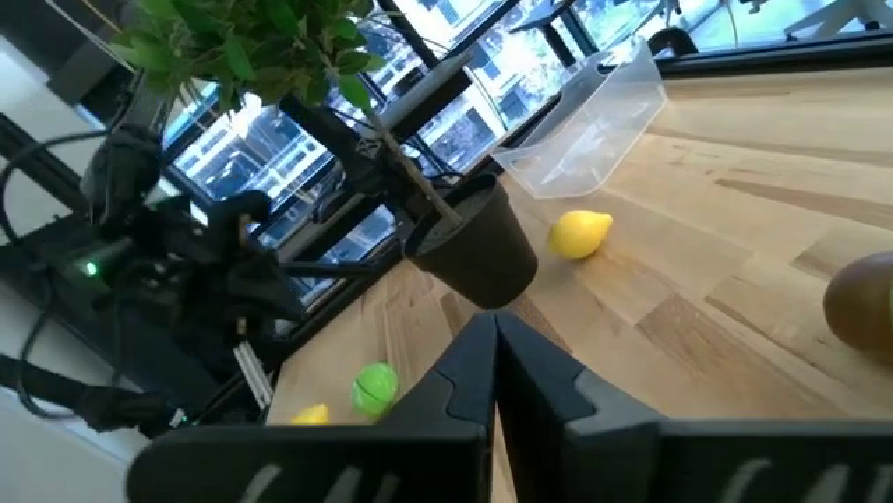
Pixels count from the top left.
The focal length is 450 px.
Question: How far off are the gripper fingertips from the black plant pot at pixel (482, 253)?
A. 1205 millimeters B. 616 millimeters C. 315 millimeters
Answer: C

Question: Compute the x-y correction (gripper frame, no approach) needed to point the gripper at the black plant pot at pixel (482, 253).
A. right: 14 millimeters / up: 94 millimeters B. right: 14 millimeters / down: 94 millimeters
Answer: B

